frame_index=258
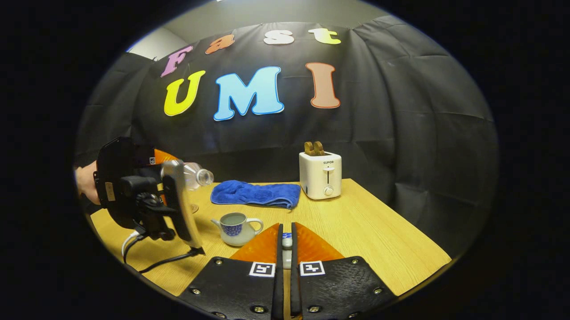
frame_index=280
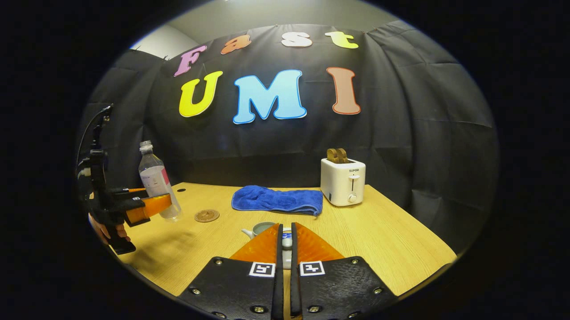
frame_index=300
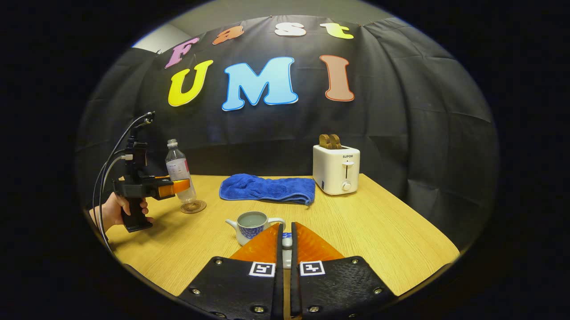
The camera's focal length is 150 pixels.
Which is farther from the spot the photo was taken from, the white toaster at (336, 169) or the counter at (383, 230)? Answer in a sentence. For the white toaster at (336, 169) versus the counter at (383, 230), the deeper object is the white toaster.
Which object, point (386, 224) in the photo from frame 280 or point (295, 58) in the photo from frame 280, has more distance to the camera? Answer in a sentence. Of point (386, 224) in the photo from frame 280 and point (295, 58) in the photo from frame 280, the more remote from the camera is point (295, 58) in the photo from frame 280.
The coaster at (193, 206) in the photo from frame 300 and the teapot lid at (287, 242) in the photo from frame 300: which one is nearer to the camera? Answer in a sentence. Of the coaster at (193, 206) in the photo from frame 300 and the teapot lid at (287, 242) in the photo from frame 300, the camera is closer to the teapot lid.
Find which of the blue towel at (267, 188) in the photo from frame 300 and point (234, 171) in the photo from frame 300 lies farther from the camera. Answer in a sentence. Between the blue towel at (267, 188) in the photo from frame 300 and point (234, 171) in the photo from frame 300, the one lying at greater depth is point (234, 171) in the photo from frame 300.
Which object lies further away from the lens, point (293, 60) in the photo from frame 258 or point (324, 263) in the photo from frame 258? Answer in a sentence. Given point (293, 60) in the photo from frame 258 and point (324, 263) in the photo from frame 258, the farther one from the lens is point (293, 60) in the photo from frame 258.
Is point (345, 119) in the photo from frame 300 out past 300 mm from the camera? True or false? true
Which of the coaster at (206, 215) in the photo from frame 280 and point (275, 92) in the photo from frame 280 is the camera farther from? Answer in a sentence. Comparing how far the coaster at (206, 215) in the photo from frame 280 and point (275, 92) in the photo from frame 280 are from the camera, the farther is point (275, 92) in the photo from frame 280.
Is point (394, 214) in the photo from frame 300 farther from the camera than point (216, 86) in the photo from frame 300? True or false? false
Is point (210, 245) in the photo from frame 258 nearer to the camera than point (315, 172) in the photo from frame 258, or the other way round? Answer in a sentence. Of the two, point (315, 172) in the photo from frame 258 and point (210, 245) in the photo from frame 258, the one nearest the camera is point (210, 245) in the photo from frame 258.
